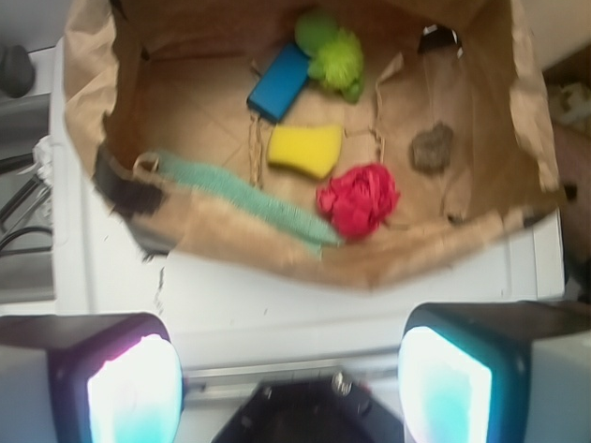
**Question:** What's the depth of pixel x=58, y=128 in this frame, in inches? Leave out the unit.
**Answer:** 10.0

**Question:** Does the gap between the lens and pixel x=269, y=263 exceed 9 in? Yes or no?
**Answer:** No.

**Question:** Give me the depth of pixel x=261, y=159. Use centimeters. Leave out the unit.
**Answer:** 25.2

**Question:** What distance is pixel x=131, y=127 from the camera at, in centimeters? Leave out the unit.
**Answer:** 23.5

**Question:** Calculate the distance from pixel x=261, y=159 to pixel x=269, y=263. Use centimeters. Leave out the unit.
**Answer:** 14.0

